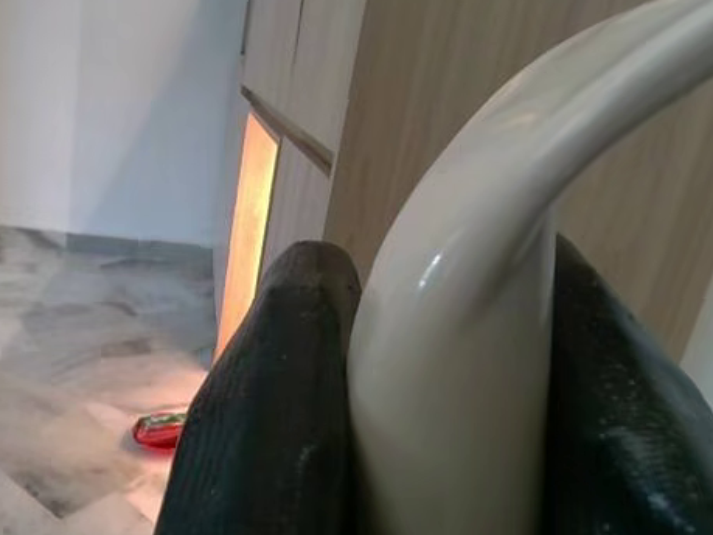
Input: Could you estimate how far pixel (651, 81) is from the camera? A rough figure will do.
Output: About 8 cm
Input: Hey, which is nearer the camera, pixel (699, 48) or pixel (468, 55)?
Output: Pixel (699, 48)
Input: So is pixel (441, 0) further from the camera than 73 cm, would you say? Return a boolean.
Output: False
